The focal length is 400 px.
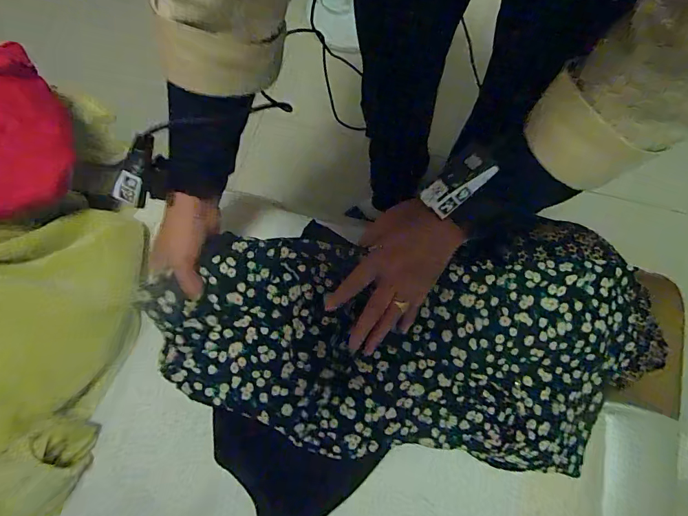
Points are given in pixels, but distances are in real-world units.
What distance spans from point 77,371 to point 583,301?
0.641 meters

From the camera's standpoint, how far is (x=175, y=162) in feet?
1.404

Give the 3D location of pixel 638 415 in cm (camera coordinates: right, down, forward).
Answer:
(46.2, 24.6, 59.7)

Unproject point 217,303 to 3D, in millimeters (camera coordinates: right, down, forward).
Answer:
(-150, 55, 497)

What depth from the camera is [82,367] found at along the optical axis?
1.823 feet

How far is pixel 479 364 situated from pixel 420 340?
0.248 feet

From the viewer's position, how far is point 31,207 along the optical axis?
50.8cm

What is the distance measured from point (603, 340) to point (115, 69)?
5.837 feet

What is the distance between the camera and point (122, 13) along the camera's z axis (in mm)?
1584

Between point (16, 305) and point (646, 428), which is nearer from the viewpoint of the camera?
point (16, 305)

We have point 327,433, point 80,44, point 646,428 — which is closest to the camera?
point 327,433

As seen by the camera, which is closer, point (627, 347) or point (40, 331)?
point (627, 347)

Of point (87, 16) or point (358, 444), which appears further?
point (87, 16)

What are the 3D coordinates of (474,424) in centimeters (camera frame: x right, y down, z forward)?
(16.0, 20.3, 48.0)

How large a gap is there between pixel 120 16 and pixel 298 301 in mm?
1649

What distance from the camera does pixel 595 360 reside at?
1.521ft

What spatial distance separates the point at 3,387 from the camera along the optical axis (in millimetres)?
511

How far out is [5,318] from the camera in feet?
1.672

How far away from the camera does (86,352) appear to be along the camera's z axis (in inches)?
22.01

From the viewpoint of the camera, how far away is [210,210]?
1.515 feet

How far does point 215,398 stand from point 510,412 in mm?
350

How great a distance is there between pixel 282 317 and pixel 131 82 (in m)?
1.498

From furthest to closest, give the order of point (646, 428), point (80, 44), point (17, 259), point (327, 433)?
point (80, 44), point (646, 428), point (17, 259), point (327, 433)
